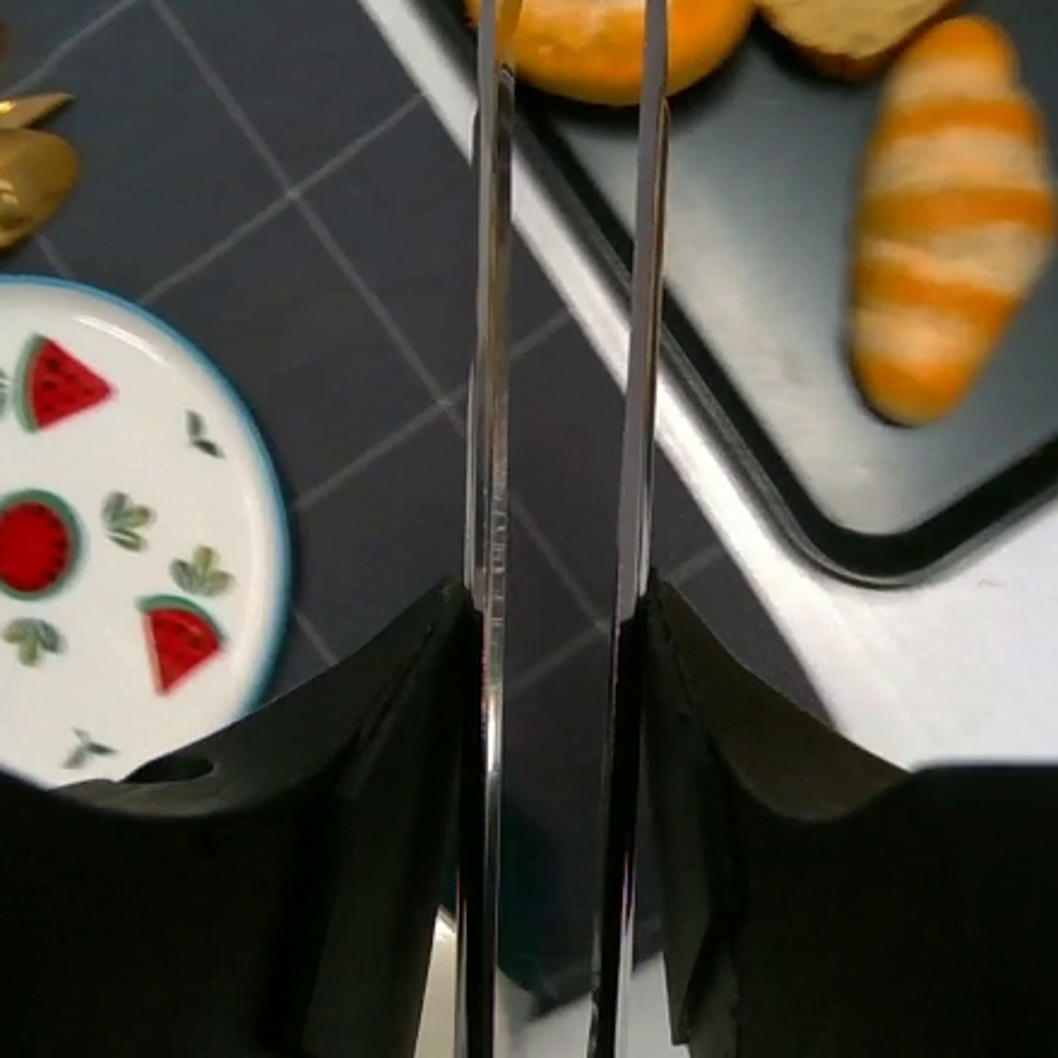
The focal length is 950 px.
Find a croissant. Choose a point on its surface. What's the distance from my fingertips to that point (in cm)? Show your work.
Where the fingertips would meet: at (557, 600), depth ≈ 14.9 cm
Croissant: at (963, 198), depth ≈ 28.9 cm
Ahead = object depth − fingertip depth = 28.9 − 14.9 = 14.0 cm
Right of the fingertips ≈ 11.9 cm
Down from the fingertips ≈ -10.8 cm
Total distance = √(ahead² + right² + down²) = √(14.0² + 11.9² + (-10.8)²) = 21.3 cm
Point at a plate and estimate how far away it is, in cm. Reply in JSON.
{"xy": [58, 554], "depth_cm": 34.7}
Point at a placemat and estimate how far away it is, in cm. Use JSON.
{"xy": [272, 198], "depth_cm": 34.5}
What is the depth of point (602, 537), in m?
0.33
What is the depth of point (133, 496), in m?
0.34
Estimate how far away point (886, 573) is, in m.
0.31
